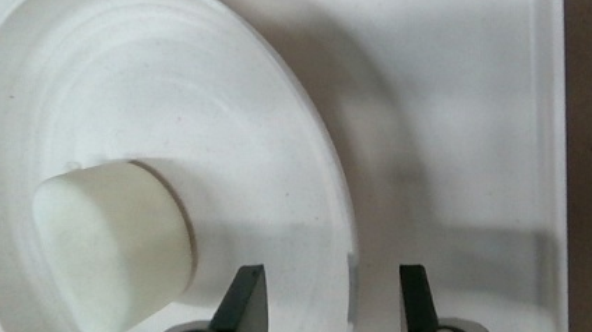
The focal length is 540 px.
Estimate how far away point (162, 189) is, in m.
0.216
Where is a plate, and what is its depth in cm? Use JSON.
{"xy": [126, 81], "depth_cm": 22.1}
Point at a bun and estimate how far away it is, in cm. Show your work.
Location: (105, 242)
Edges: (84, 169), (151, 315)
Size in pixels = √((151 − 84)² + (315 − 169)²) = 161 px
Real size ≈ 6.0 cm
Distance from the camera = focal length × real size / size in pixels = 540 × 6.0 / 161 = 20.1 cm
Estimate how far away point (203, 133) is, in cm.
21.2
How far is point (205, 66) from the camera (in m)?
0.205
